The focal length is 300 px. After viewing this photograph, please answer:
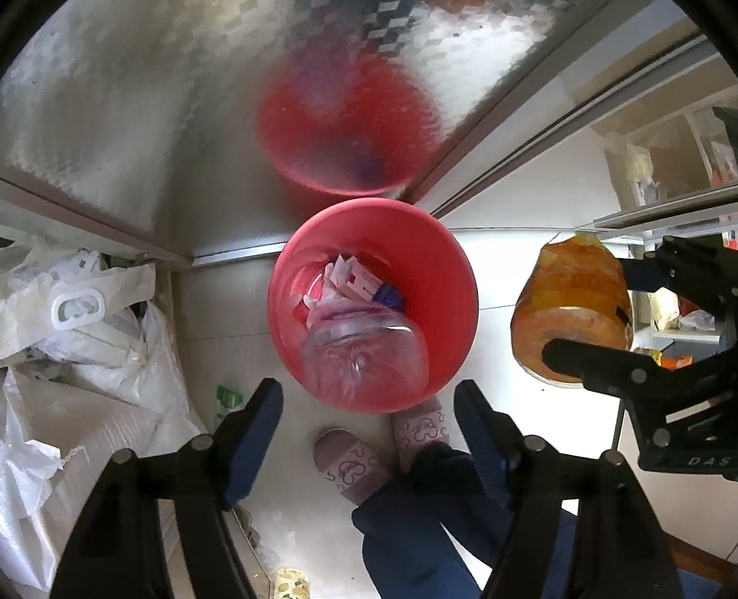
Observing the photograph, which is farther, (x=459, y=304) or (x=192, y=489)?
(x=459, y=304)

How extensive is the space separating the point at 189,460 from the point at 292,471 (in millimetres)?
504

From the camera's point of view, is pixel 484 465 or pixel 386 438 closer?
pixel 484 465

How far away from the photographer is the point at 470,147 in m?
0.20

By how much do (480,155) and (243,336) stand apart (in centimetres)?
43.6

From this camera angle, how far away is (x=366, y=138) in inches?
7.06

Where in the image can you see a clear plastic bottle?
[367, 357]

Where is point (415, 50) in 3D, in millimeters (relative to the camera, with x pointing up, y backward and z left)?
(111, -97, -21)

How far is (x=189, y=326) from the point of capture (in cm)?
44.8

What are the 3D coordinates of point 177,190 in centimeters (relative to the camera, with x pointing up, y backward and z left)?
(8.6, -18.8, 15.0)

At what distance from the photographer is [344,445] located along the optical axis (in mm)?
455

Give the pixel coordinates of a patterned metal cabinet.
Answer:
[142, 98]

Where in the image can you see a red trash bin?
[284, 289]

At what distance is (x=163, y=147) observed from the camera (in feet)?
0.42

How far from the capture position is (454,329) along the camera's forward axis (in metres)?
0.33

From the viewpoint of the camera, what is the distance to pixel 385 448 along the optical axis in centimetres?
50.9

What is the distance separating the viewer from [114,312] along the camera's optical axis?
0.27m

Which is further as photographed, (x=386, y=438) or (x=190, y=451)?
(x=386, y=438)

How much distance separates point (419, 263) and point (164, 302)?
1.280 feet

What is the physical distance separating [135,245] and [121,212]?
8.5 centimetres
